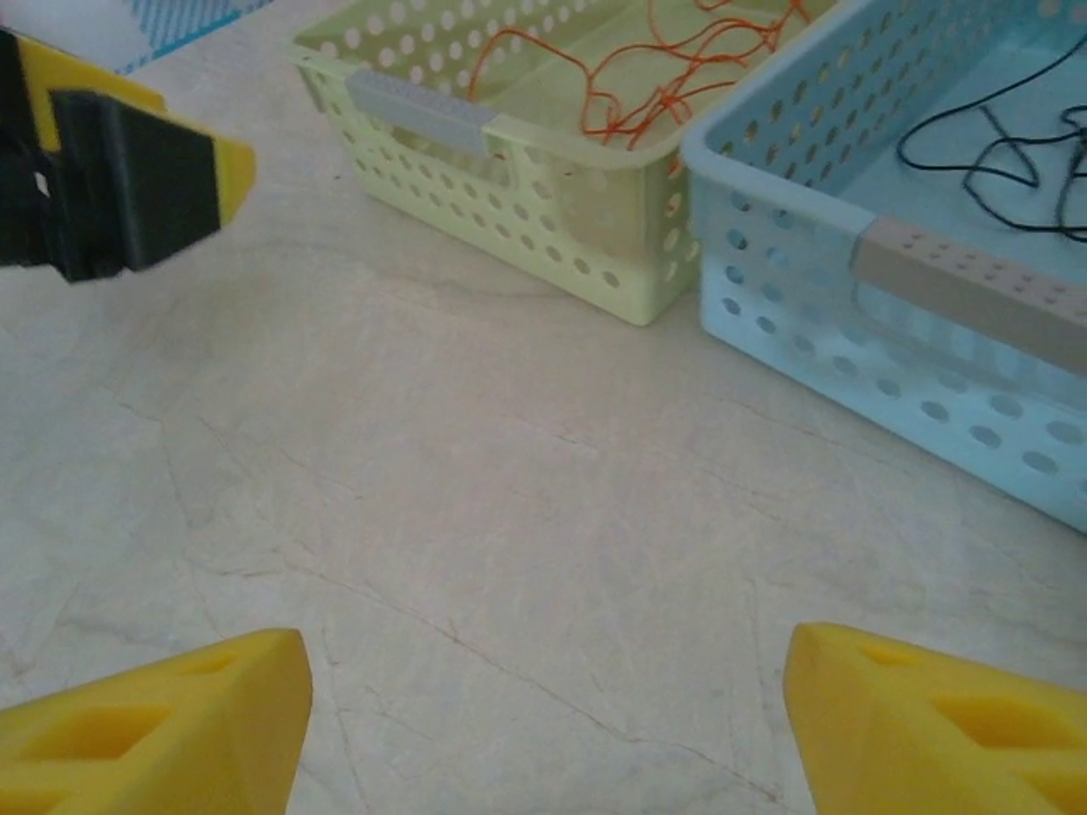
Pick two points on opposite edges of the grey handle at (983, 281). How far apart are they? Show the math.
Physical size ~ 1.6 cm
Edges: (965, 324), (994, 257)
Size in pixels = sqrt((994 - 965)**2 + (324 - 257)**2) = 73 px
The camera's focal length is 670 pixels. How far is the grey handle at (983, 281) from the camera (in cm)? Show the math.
Distance from the camera = focal length * physical size / size in pixels = 670 * 1.6 / 73 = 14.7 cm
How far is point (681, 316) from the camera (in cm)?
27.1
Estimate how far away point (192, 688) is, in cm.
7.2
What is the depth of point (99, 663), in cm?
21.6
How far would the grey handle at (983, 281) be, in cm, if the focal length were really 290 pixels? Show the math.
Distance from the camera = focal length * physical size / size in pixels = 290 * 1.6 / 73 = 6.4 cm
